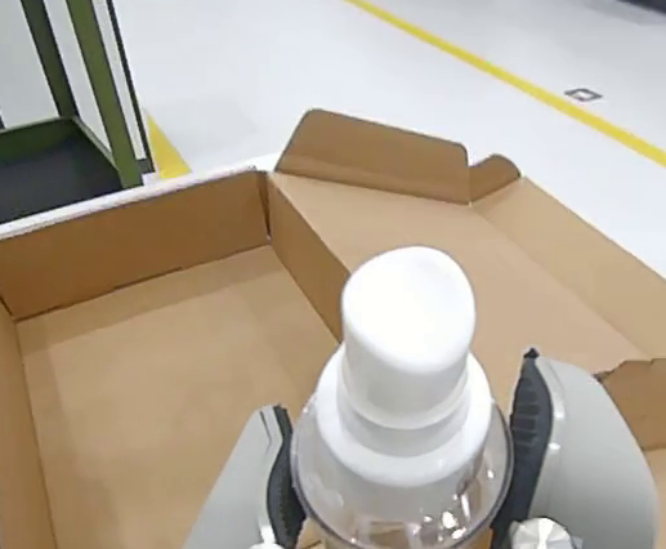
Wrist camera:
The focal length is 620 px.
### Give me the range from the camera to the spot at pixel (35, 539). Report lengths in cm.
30.7 cm

### quick check: the spot at pixel (88, 281) or the spot at pixel (383, 407) closer to cam?
the spot at pixel (383, 407)

### what depth is the spot at pixel (361, 92) at
Report lengths in cm.
248.7 cm

### please estimate depth for the spot at pixel (62, 510)
Report lengths in cm.
35.5 cm

### If I'm looking through this camera, how far away is the spot at pixel (44, 137) (cm)?
120.4 cm

### How far off is the spot at pixel (121, 463) from whoever took this picture (cm)?
38.0 cm

